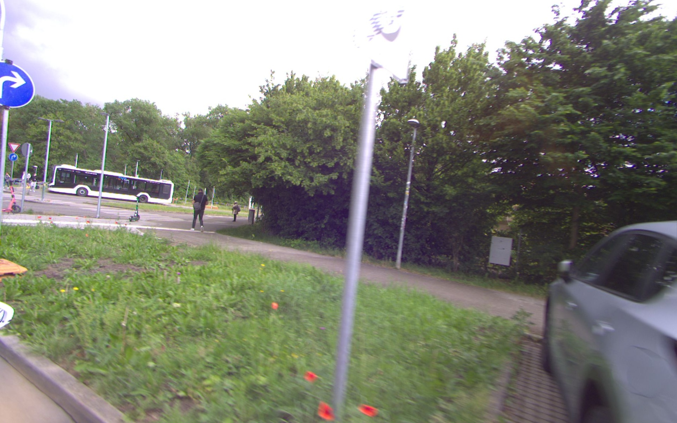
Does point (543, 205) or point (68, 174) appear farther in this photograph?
point (68, 174)

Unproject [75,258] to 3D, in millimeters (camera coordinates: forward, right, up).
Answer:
(6515, -4959, -686)

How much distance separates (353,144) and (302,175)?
228 cm

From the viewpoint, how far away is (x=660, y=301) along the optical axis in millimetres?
1543

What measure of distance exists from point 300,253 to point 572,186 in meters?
7.81

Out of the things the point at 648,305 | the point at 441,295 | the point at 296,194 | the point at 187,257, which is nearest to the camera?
the point at 648,305

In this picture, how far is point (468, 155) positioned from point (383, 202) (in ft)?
9.88

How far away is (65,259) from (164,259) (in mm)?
1658

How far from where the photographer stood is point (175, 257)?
7192mm

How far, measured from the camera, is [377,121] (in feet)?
6.65

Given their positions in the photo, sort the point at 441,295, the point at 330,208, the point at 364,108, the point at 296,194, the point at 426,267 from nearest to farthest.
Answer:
the point at 364,108
the point at 441,295
the point at 426,267
the point at 330,208
the point at 296,194

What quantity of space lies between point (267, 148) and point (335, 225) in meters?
3.85

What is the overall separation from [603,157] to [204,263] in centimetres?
854

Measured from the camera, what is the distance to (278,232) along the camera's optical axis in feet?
50.9

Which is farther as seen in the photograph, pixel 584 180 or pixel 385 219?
pixel 385 219

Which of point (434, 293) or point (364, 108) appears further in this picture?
point (434, 293)

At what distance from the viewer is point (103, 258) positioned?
269 inches

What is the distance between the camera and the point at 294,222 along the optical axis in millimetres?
13678

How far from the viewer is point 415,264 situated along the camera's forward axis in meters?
10.9

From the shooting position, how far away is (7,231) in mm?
8176

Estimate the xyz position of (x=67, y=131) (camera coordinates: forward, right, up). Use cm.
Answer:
(7115, -5576, 1766)

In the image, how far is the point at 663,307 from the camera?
4.84 feet

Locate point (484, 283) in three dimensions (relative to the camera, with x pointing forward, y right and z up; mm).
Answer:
(9357, 3886, -1611)
